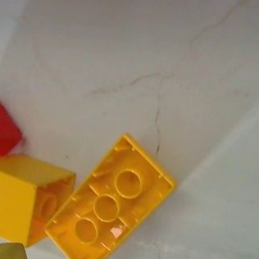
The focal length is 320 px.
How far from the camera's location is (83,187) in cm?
14.6

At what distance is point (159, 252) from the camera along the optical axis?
15.6cm

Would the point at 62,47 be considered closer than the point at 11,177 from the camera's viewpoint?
No

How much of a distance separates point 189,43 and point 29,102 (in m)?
0.09

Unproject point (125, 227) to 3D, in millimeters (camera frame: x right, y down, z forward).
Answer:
(-2, 45, 147)

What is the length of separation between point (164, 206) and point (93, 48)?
8.6cm

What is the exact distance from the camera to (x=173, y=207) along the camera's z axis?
0.15m

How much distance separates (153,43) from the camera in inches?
6.00

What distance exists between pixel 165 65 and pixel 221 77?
0.088 feet

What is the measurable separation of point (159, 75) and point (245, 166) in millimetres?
57

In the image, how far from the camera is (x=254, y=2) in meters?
0.13

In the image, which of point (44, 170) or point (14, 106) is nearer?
point (44, 170)

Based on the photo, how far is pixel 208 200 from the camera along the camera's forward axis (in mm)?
145

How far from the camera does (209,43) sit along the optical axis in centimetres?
14.2

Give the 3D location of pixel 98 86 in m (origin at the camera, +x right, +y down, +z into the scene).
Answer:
(-0.015, -0.021, 0.165)

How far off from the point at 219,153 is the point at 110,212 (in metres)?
0.06

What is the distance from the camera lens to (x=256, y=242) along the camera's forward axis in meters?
0.14

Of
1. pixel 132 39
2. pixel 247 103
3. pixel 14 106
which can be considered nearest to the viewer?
pixel 247 103

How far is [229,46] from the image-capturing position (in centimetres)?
13.9

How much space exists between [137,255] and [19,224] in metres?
0.06

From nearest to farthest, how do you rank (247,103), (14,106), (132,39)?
(247,103) → (132,39) → (14,106)

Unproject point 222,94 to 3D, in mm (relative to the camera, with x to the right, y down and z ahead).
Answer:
(41, -15, 141)

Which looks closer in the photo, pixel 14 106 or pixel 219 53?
pixel 219 53
